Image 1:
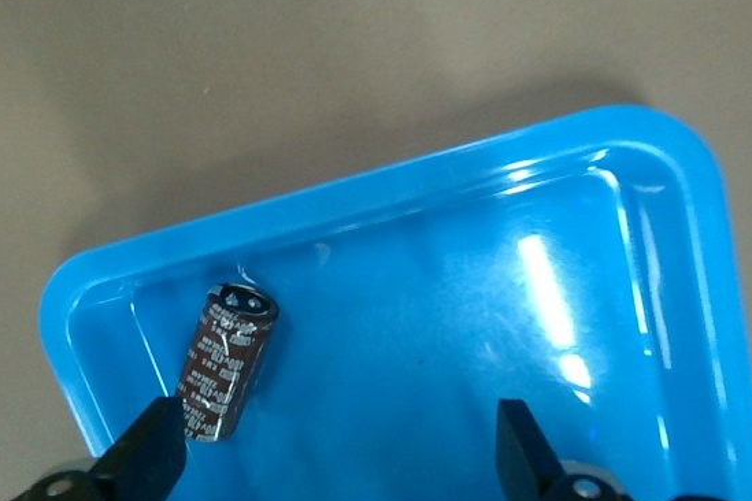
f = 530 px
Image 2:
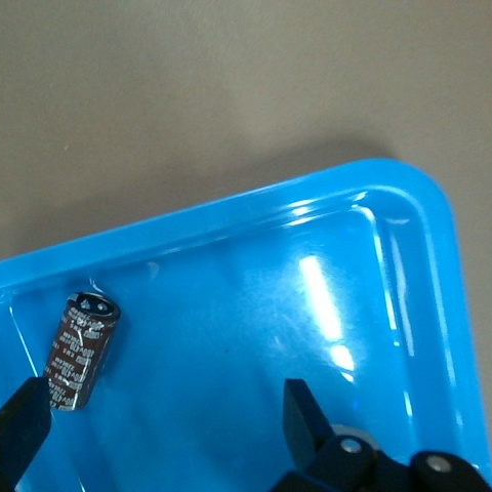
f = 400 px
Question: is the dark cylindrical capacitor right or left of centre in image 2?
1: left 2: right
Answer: 1

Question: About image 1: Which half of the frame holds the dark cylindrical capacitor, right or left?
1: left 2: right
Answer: 1

